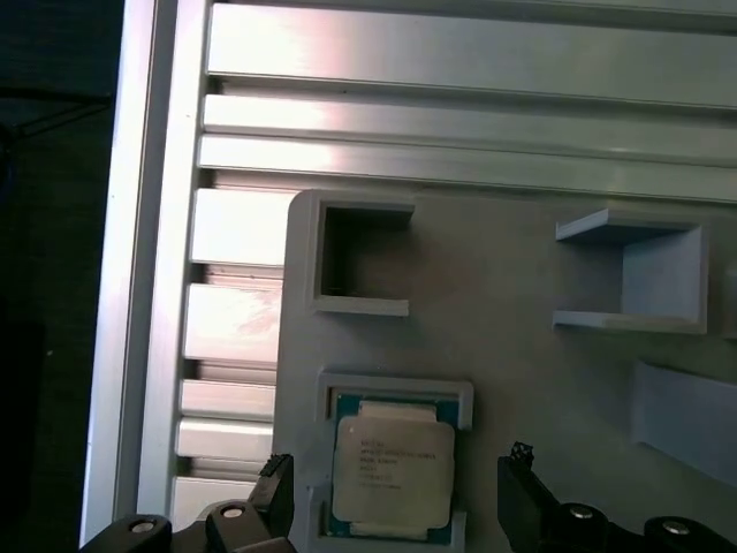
Query: What's the distance between the grey fixture tray at (518, 369) and point (280, 521) in cm? Digits only.
Result: 11
Query: The cpu at (392, 482) vs point (202, 426), which is nearer the lens?
Result: cpu at (392, 482)
Query: What is the distance between the camera and the grey fixture tray at (518, 369) in cm? Digits only.
Result: 18
Query: What's the camera's distance to point (498, 384) in cm? Digits only.
Result: 18
Query: Would you say point (370, 210) sits under 40 cm away from the camera? Answer yes or no.
Result: yes
